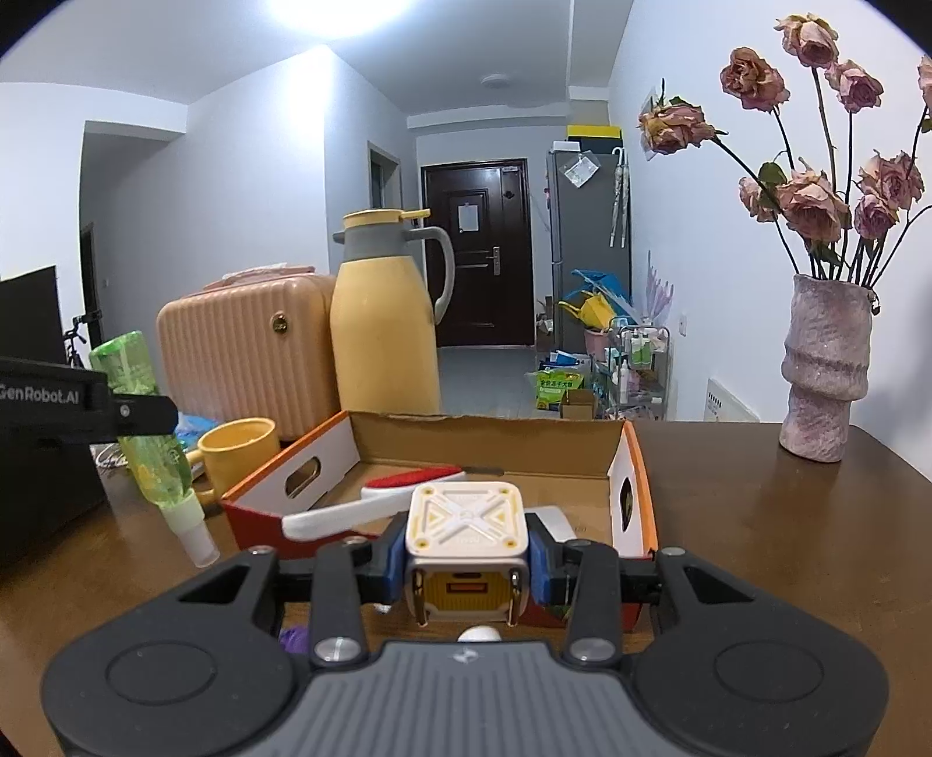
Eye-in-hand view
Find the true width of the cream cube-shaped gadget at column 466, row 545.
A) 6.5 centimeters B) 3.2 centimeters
B)

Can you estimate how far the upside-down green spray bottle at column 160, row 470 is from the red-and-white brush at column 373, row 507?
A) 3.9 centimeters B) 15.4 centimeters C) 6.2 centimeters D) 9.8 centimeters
B)

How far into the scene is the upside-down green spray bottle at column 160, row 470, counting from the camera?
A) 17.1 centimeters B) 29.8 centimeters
A)

